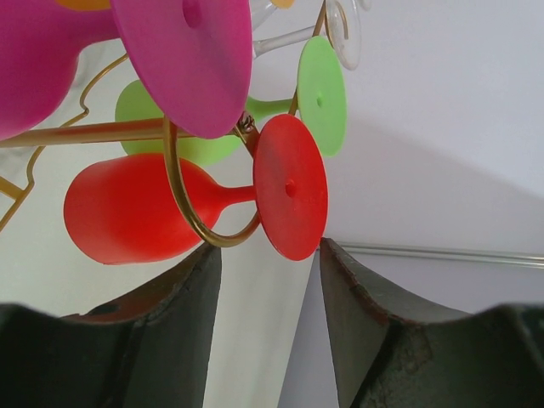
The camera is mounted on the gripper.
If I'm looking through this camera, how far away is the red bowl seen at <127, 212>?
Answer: 20.4cm
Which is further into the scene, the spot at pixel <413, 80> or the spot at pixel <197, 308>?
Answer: the spot at pixel <413, 80>
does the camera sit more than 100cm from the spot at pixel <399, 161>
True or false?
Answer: false
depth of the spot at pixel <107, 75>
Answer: 44.5cm
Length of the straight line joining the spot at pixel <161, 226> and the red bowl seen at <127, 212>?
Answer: 2.2cm
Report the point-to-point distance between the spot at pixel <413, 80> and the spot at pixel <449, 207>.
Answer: 38.9cm
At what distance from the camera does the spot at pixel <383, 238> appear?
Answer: 102.7cm
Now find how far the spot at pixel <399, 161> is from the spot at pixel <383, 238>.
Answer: 36.5cm
